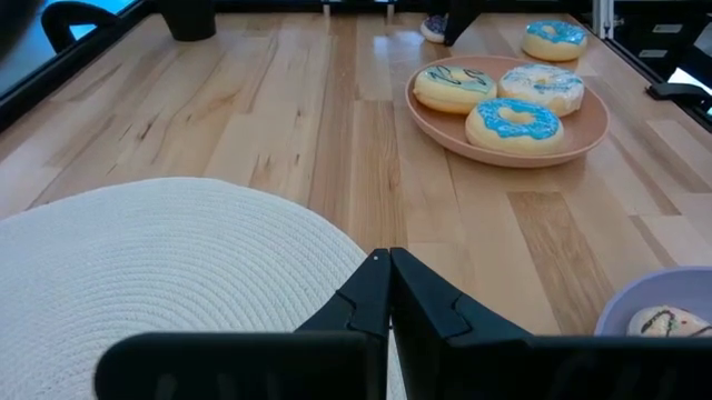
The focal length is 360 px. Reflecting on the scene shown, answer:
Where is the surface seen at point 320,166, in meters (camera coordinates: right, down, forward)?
(-0.034, -0.034, 0.326)

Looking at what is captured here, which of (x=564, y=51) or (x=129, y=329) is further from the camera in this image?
(x=564, y=51)

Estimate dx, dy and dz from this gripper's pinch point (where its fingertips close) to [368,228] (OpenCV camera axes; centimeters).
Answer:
(-0.2, -0.1, 16.4)

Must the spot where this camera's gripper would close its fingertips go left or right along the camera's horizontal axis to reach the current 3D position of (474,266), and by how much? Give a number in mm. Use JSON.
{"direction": "right", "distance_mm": 70}

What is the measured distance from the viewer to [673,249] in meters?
0.26

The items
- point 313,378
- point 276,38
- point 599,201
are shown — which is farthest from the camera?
point 276,38

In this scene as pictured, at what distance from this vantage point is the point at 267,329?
213mm

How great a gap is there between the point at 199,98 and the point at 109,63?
176 mm

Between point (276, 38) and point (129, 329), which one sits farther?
point (276, 38)

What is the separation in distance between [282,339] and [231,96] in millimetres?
427

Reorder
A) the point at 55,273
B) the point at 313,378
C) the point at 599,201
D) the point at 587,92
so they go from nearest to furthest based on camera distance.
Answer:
1. the point at 313,378
2. the point at 55,273
3. the point at 599,201
4. the point at 587,92

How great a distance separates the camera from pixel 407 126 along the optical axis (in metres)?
0.37

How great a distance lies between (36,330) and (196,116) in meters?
0.24

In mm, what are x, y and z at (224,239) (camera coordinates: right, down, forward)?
(-98, 26, 262)

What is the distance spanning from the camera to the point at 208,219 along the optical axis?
0.906 ft

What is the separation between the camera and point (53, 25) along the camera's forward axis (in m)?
0.52

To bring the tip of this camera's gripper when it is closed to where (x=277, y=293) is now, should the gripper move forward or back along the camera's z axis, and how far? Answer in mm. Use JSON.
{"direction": "forward", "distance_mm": 120}

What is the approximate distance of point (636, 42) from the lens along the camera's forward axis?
60.4 centimetres

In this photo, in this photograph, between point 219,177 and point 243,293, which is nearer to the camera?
point 243,293

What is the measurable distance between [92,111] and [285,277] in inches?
12.74

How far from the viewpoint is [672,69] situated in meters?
0.65

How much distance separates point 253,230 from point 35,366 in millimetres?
141

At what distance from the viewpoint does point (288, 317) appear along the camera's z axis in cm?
21.8

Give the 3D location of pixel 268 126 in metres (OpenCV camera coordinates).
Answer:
(-0.093, -0.081, 0.372)

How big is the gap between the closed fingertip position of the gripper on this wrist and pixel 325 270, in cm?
13.9

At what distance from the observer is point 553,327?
21.7 cm

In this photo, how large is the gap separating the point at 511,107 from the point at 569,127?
0.07 meters
